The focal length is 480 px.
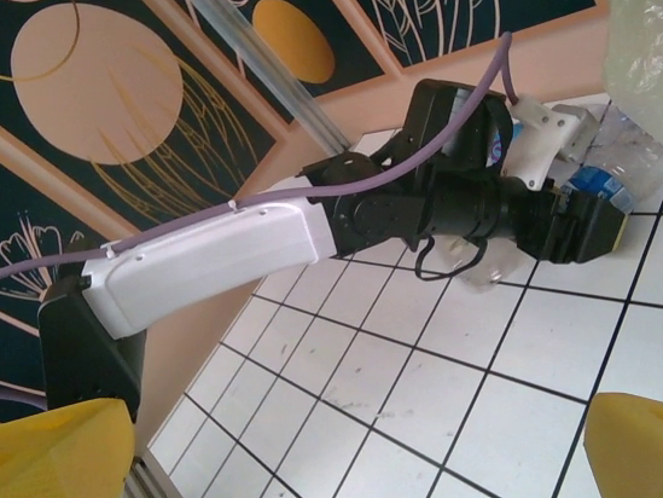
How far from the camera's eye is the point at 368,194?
34.2 cm

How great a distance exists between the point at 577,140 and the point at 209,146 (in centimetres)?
66.7

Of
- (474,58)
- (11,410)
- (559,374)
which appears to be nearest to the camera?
(559,374)

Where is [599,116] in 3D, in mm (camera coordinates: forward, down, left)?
(574, -164, -332)

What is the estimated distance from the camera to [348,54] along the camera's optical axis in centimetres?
81.4

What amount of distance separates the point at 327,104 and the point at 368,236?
2.211ft

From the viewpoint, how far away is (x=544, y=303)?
0.467 m

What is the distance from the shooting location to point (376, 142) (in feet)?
3.040

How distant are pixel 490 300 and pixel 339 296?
24.3cm

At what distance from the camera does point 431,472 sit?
0.436 meters

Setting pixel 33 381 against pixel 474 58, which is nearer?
pixel 474 58

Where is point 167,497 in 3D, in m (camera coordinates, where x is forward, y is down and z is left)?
(0.661, 0.342, 0.226)

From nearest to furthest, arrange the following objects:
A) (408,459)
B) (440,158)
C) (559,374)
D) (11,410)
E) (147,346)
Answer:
(440,158) < (559,374) < (408,459) < (11,410) < (147,346)

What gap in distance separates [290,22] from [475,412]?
69.6 centimetres

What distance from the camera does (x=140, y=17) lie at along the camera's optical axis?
2.643 ft

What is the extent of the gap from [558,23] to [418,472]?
1.755ft

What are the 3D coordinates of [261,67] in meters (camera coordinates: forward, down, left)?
(0.924, -0.352, 0.135)

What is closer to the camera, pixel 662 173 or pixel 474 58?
pixel 662 173

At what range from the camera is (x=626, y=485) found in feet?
0.259

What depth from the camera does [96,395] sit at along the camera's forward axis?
1.158 feet

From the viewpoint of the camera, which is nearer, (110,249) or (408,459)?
(110,249)

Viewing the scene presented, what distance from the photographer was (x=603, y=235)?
0.404 meters

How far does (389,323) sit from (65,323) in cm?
36.9
